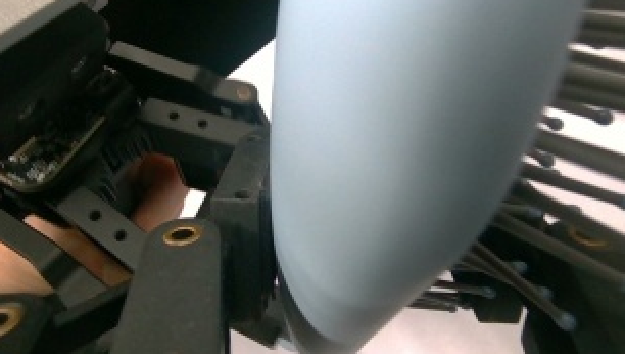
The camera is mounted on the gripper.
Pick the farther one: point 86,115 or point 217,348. point 86,115
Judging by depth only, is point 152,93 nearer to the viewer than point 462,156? no
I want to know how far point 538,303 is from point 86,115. 5.1 in
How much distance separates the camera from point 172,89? 6.0 in
